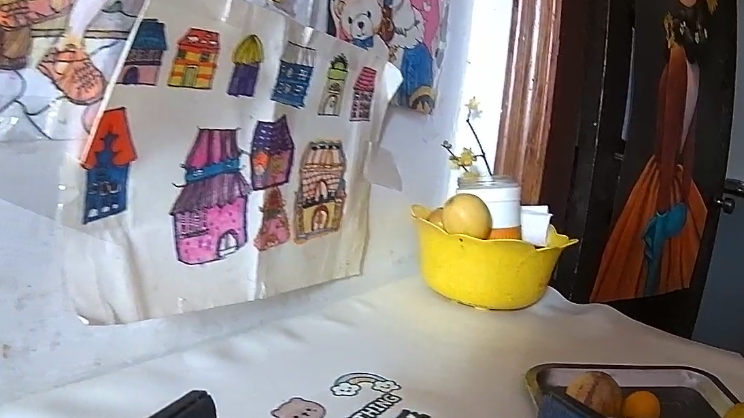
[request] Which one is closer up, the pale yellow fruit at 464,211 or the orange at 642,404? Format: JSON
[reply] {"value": "orange"}
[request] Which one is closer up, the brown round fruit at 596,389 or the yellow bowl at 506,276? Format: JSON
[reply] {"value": "brown round fruit"}
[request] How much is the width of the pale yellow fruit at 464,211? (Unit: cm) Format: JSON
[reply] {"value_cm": 5.8}
